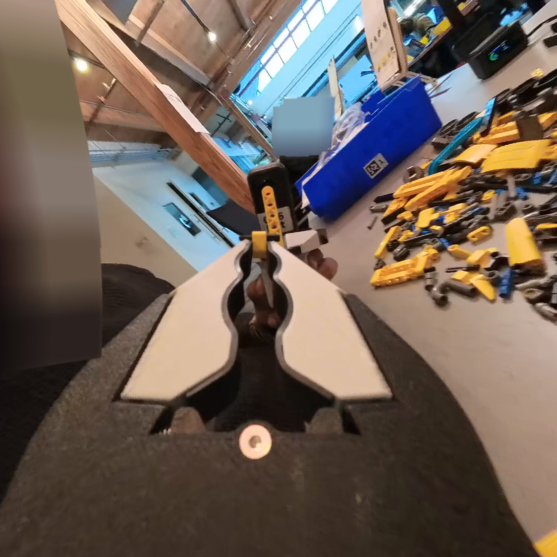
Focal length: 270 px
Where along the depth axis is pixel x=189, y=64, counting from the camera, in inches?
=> 174.6 in
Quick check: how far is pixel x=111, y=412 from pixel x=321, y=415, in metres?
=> 0.046 m
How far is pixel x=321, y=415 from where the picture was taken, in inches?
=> 2.4 in
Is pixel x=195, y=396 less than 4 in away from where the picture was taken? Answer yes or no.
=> yes
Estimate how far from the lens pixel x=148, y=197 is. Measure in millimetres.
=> 4430 mm
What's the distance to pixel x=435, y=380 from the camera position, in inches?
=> 2.8 in
